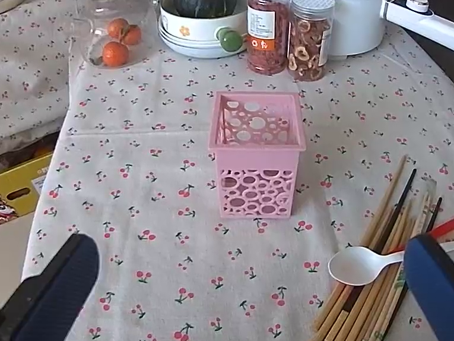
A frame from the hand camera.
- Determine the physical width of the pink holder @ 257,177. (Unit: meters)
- Around 0.067 meters across.
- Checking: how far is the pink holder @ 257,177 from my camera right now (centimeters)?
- 31.2 centimeters, roughly.
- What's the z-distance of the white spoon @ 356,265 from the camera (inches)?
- 11.6 inches.
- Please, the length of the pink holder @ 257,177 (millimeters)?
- 118 millimeters end to end.
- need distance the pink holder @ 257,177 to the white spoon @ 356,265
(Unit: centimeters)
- About 11.7 centimeters, straight-line.
